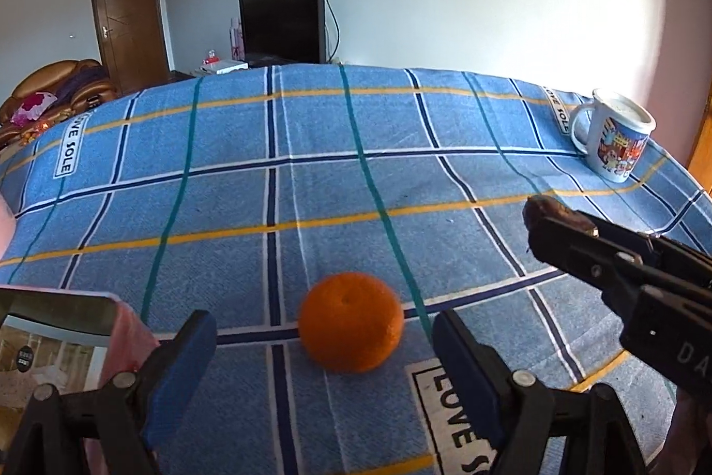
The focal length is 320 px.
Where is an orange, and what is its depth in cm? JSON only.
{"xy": [349, 331], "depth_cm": 11.9}
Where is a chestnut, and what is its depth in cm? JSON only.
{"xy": [547, 210], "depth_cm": 11.4}
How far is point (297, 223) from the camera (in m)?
0.21
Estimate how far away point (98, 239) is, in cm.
20.2
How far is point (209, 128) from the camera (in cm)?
27.3
